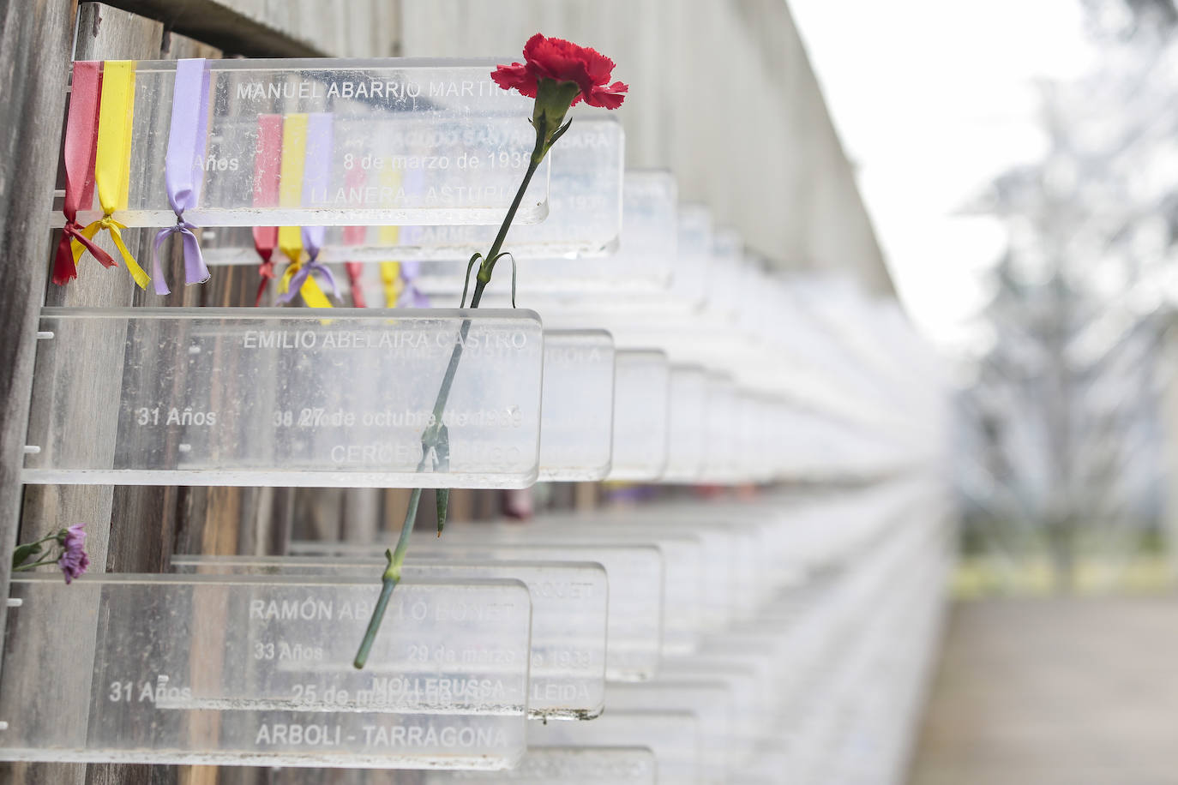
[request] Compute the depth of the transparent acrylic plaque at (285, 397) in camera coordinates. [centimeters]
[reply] 86.5 cm.
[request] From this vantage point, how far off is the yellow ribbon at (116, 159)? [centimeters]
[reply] 87.6 cm.
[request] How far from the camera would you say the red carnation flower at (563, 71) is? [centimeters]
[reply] 81.2 cm.
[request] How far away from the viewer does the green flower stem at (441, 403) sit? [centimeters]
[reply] 84.6 cm.
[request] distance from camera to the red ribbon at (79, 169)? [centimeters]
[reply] 87.5 cm.
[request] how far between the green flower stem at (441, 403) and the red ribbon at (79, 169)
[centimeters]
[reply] 21.8 cm.
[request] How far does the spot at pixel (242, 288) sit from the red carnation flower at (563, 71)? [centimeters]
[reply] 32.8 cm.
